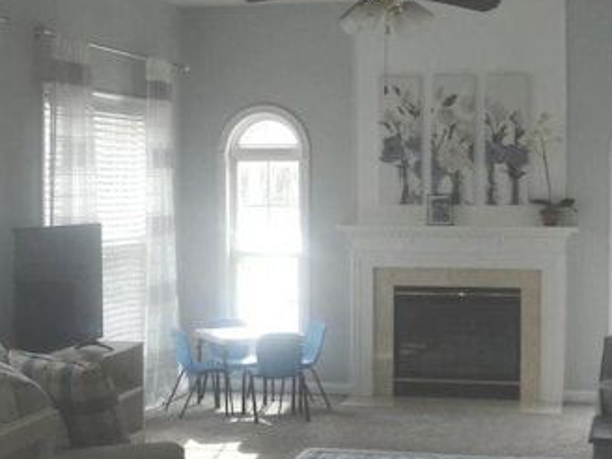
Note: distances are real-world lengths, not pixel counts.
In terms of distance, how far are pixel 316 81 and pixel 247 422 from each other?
8.98 feet

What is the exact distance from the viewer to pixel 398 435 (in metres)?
8.12

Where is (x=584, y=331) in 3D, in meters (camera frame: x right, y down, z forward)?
(2.06, 0.75, 9.42)

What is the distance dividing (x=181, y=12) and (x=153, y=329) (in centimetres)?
261

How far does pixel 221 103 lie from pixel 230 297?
1523 millimetres

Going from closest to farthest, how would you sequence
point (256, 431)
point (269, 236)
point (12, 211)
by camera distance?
point (12, 211), point (256, 431), point (269, 236)

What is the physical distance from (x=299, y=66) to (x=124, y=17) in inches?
63.6

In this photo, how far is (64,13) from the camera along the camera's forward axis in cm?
767

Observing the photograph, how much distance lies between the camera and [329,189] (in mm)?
9662

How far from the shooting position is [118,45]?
27.9 feet

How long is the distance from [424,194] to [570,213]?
1.07 m

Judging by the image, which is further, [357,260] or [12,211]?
[357,260]

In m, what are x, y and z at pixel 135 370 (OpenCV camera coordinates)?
(-1.01, 0.83, 7.38)

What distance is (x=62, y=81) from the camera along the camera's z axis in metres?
7.33

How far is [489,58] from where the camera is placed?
9426mm

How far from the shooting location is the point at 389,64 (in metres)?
9.54

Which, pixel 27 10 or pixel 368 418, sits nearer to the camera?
pixel 27 10

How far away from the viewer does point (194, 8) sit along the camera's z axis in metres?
9.82

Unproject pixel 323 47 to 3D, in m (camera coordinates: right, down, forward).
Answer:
(0.13, -1.39, 9.62)

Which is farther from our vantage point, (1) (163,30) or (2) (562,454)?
(1) (163,30)

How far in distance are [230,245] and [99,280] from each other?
2421 mm

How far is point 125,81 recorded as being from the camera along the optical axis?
866 cm

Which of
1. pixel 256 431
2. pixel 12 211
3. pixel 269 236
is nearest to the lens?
pixel 12 211
